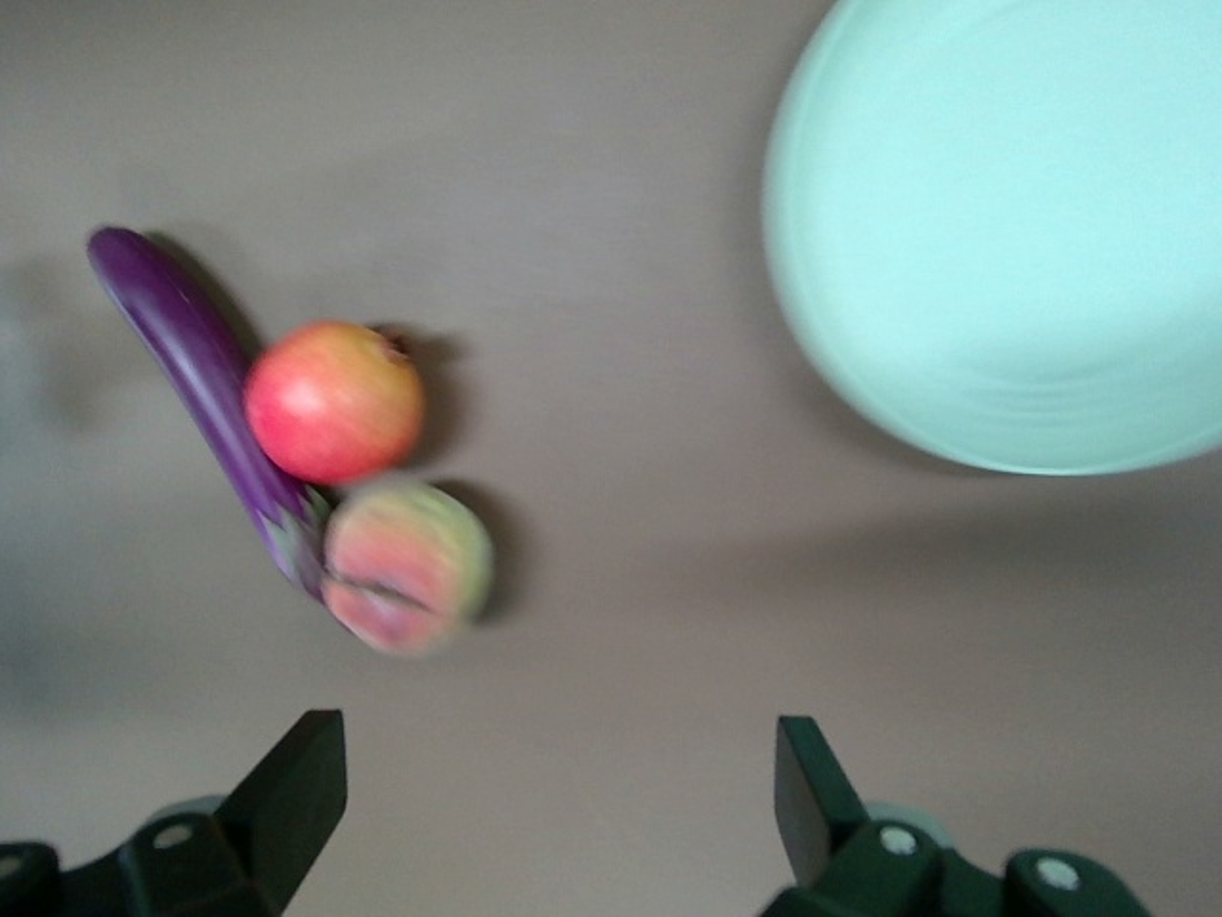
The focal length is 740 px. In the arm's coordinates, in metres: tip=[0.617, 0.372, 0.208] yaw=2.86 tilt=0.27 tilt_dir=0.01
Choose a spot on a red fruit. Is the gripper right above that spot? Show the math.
Red fruit: pixel (333, 392)
Where the gripper would land: (699, 500)
Offset right in the picture ≈ -0.158 m
Offset up in the picture ≈ 0.058 m
Picture right, in the arm's axes = (cos(yaw), sin(yaw)) = (cos(2.86), sin(2.86)) = (-0.961, 0.278)
Picture up, in the arm's axes = (-sin(yaw), cos(yaw)) = (-0.278, -0.961)
Move = offset right × picture right + offset up × picture up = -0.158 × (-0.961, 0.278) + 0.058 × (-0.278, -0.961) = (0.136, -0.100) m
Target = tip + move = (0.617, 0.372) + (0.136, -0.100) = (0.753, 0.272) m
Distance to move = √(0.136² + (-0.100)²) = 0.169 m
Lined up (within 0.02 m)? 0.169 ≥ 0.02, so no
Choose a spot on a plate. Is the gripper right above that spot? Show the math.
Plate: pixel (995, 170)
Where the gripper would land: (699, 500)
Offset right in the picture ≈ 0.123 m
Offset up in the picture ≈ 0.148 m
Picture right, in the arm's axes = (cos(yaw), sin(yaw)) = (cos(2.86), sin(2.86)) = (-0.961, 0.278)
Picture up, in the arm's axes = (-sin(yaw), cos(yaw)) = (-0.278, -0.961)
Move = offset right × picture right + offset up × picture up = 0.123 × (-0.961, 0.278) + 0.148 × (-0.278, -0.961) = (-0.159, -0.108) m
Target = tip + move = (0.617, 0.372) + (-0.159, -0.108) = (0.458, 0.264) m
Distance to move = √((-0.159)² + (-0.108)²) = 0.192 m
Lined up (within 0.02 m)? 0.192 ≥ 0.02, so no
